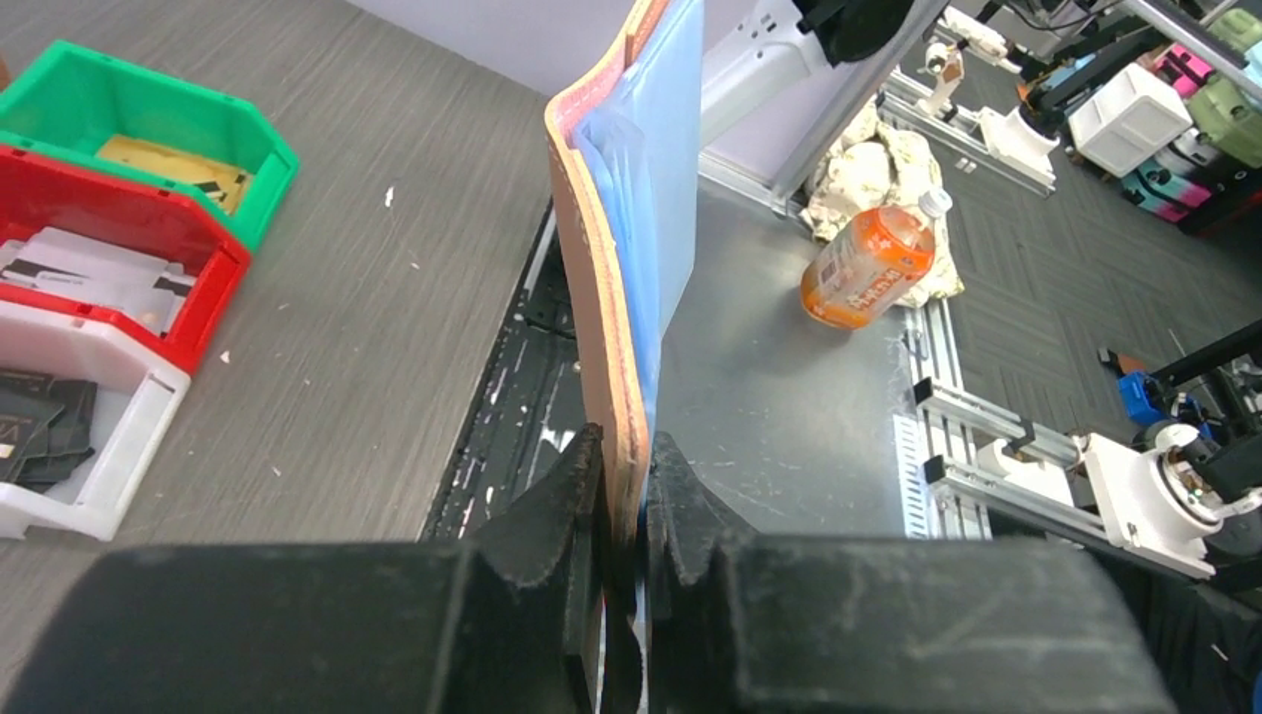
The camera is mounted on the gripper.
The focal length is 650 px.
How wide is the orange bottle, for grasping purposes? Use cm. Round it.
10 centimeters
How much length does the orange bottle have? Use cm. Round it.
20 centimeters
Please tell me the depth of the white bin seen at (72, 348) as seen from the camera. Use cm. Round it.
41 centimeters
